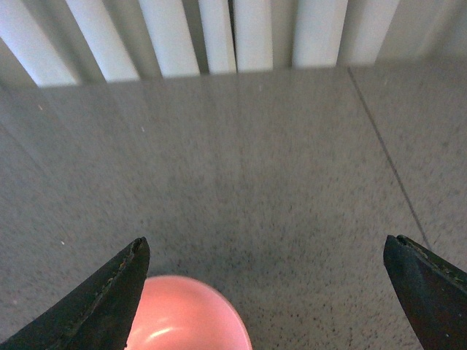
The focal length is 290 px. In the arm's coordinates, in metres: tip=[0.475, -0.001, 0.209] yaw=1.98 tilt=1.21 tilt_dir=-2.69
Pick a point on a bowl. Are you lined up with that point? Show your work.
Bowl: at (182, 313)
Going straight down, the gripper lands at: (262, 345)
Error right in the picture ≈ -0.070 m
Error up in the picture ≈ 0.024 m
Picture right, in the arm's axes = (cos(yaw), sin(yaw)) = (cos(1.98), sin(1.98)) = (-0.398, 0.917)
Picture up, in the arm's axes = (-sin(yaw), cos(yaw)) = (-0.917, -0.398)
Move = error right * picture right + error up * picture up = -0.070 * (-0.398, 0.917) + 0.024 * (-0.917, -0.398) = (0.006, -0.074) m
Goal = tip + move = (0.475, -0.001) + (0.006, -0.074) = (0.481, -0.075) m
Distance to move = sqrt(0.006^2 + (-0.074)^2) = 0.074 m
Lined up (within 0.02 m)? 0.074 >= 0.02, so no
